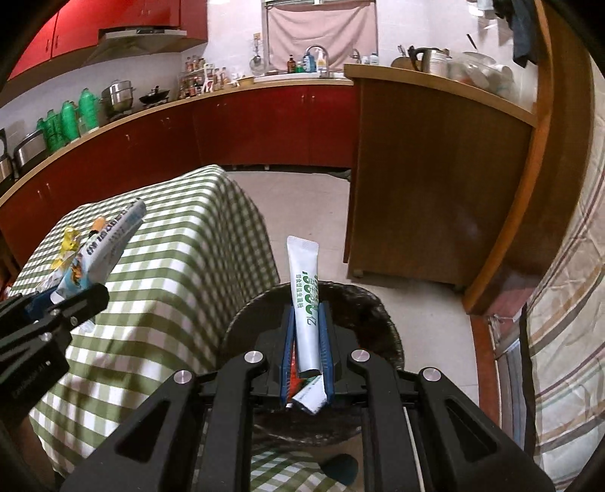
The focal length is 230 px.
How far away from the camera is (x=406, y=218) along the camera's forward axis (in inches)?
26.99

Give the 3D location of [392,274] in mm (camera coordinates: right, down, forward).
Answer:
(336, 77, 864)

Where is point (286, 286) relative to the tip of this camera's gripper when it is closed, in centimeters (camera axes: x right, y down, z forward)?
(-3.0, 0.8, 19.8)

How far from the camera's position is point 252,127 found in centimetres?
162.8

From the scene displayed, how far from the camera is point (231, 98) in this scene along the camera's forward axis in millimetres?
1477

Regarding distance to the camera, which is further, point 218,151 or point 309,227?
point 218,151

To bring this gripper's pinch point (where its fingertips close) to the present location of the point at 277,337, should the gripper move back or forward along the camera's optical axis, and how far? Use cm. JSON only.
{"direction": "back", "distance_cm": 3.7}

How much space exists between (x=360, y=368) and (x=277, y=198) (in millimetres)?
1502

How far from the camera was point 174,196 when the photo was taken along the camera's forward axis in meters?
0.327

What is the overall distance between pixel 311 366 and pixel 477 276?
911mm

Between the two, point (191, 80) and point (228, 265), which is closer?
point (228, 265)

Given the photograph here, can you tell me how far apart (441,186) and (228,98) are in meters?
1.717

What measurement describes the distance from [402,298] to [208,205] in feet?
2.587

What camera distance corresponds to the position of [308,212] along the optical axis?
135.9 centimetres

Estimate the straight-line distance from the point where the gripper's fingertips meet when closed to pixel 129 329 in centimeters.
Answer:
15.3

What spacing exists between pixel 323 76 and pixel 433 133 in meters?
1.689

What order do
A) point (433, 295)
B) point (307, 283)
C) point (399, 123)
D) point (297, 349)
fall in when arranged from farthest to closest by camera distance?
1. point (433, 295)
2. point (399, 123)
3. point (307, 283)
4. point (297, 349)

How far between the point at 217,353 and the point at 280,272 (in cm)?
74.4

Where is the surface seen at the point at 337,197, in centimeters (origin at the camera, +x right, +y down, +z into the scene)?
(20.7, -37.3, 148.3)

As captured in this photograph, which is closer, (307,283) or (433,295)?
(307,283)

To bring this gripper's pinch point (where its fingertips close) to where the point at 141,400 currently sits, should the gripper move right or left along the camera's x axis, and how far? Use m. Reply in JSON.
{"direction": "left", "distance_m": 0.113}

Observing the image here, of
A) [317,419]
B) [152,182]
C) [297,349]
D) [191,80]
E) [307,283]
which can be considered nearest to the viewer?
[297,349]

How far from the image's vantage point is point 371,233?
2.507 ft

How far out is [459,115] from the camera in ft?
1.402

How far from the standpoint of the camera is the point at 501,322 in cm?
69.0

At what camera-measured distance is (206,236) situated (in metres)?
0.279

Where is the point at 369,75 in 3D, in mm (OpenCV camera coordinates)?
(153, -435, 426)
